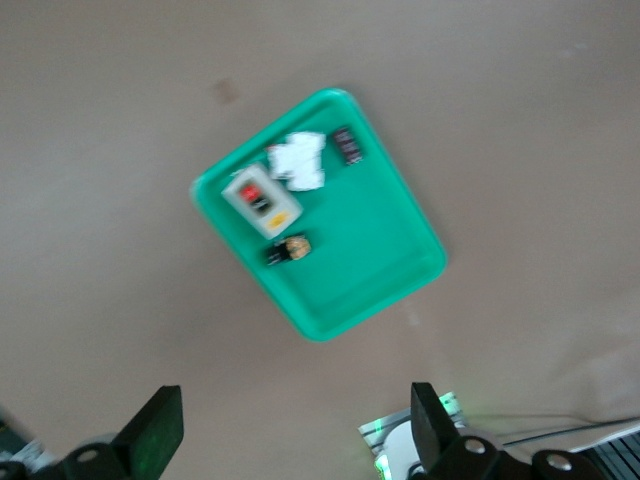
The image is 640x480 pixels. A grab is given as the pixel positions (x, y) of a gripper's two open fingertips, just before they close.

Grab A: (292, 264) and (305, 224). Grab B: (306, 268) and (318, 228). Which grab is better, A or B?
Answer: A

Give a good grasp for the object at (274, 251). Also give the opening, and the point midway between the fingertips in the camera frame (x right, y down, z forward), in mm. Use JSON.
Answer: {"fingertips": [[261, 240], [314, 252]], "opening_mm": 85, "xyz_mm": [-55, 3, 607]}

